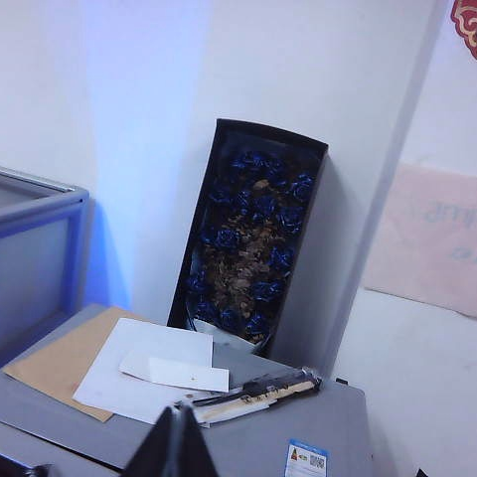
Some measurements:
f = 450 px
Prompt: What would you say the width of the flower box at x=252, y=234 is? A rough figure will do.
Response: Roughly 21cm.

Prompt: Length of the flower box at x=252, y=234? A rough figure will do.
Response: I'd put the flower box at x=252, y=234 at 39cm.

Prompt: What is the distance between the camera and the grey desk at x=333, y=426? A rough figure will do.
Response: It's 57cm away.

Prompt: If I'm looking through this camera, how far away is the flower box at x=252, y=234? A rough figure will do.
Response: Around 87cm.

